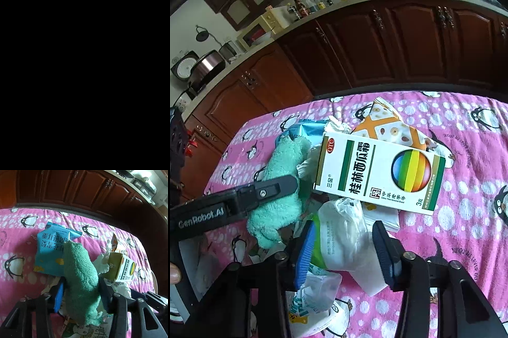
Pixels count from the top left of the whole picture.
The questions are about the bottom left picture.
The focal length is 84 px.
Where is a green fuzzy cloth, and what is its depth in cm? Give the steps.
Location: (81, 273)
Endpoints: (67, 284), (98, 281)
Apparent span = √((98 − 67)² + (284 − 281)²) = 31 px
True span ≈ 4.0 cm
Depth = focal length × true span ÷ apparent span = 84 × 4.0 ÷ 31 = 10.8 cm
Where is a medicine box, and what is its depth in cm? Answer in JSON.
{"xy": [123, 268], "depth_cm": 14.0}
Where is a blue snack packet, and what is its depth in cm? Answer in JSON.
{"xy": [50, 251], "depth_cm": 14.5}
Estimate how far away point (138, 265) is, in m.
0.270
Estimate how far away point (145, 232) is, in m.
1.048
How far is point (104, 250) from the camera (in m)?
0.235
